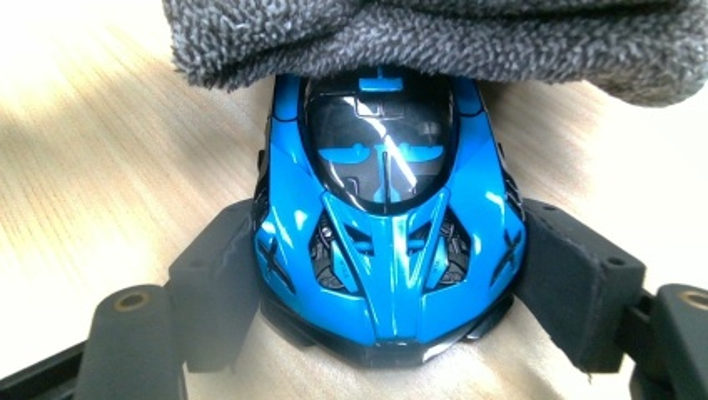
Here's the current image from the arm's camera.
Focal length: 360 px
Calculate the distance from the grey terry cloth seen at x=434, y=42 to the glossy blue toy car seen at x=388, y=225. Give it in millimetres. 45
Calculate the distance from point x=94, y=124 to the pale wooden counter seen at x=101, y=167. Give it in millimetres. 22
Calculate the distance from point x=109, y=114 to point x=637, y=164. Give it in millimetres. 193
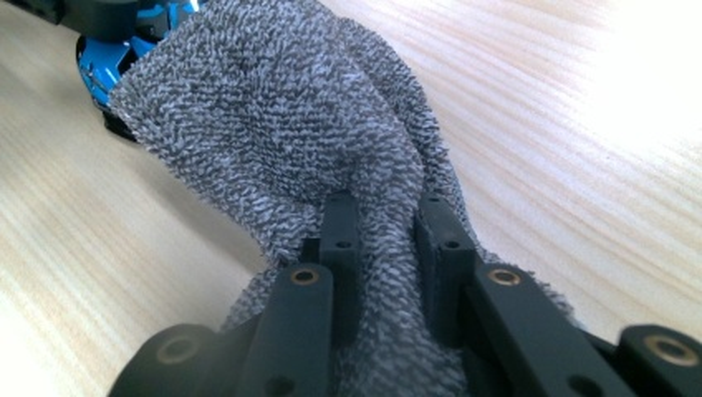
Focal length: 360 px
Calculate the distance from the bunched grey terry cloth seen at x=274, y=124 to point x=136, y=338. Give it in millimetres. 82
Calculate the distance from point x=63, y=282 to point x=72, y=280. Give it in millimetres. 3
Calculate the distance from point x=379, y=123 to point x=204, y=25. Give it in millimetres. 50
